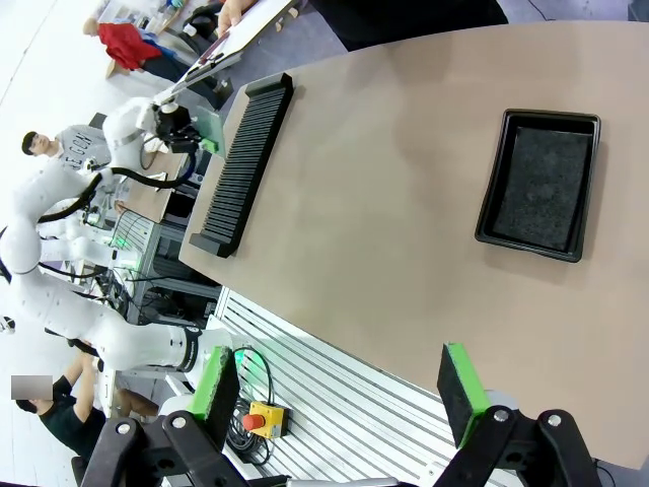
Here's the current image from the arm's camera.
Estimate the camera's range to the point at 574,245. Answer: 13.5 inches
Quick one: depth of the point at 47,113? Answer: 130.2 inches
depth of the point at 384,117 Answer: 24.6 inches
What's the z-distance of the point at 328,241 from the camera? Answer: 25.5 inches
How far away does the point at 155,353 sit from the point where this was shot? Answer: 33.5 inches
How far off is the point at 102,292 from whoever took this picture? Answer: 84.7 inches
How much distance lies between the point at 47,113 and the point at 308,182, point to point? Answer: 177.8 inches
